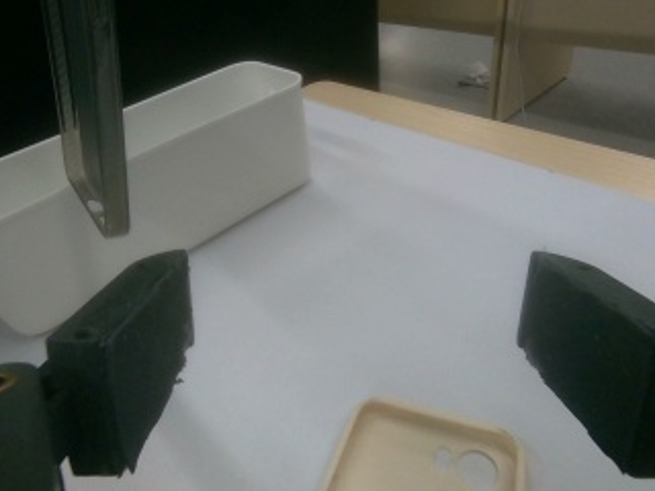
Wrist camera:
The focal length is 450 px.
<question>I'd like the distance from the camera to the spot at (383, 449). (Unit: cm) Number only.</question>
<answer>21.7</answer>
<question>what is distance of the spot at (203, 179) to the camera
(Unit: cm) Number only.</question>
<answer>32.9</answer>
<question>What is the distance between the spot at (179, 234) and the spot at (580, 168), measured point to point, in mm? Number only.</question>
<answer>354</answer>
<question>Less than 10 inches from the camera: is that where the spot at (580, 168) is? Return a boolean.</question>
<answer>false</answer>
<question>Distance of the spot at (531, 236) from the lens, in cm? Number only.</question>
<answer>31.7</answer>
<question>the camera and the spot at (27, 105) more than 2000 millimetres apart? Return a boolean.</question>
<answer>false</answer>
